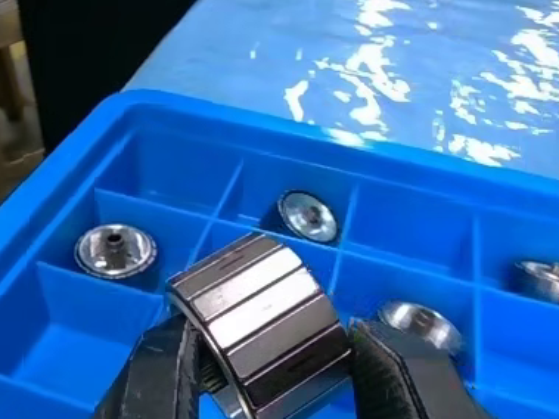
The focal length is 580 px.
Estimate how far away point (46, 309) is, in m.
0.226
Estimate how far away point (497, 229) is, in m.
0.254
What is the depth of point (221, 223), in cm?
23.7
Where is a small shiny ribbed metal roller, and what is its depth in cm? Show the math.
Location: (273, 331)
Edges: (214, 254), (308, 413)
Apparent size = √((308 - 214)² + (413 - 254)²) = 185 px
Real size ≈ 3.2 cm
Depth = focal length × real size / apparent size = 580 × 3.2 / 185 = 10.0 cm
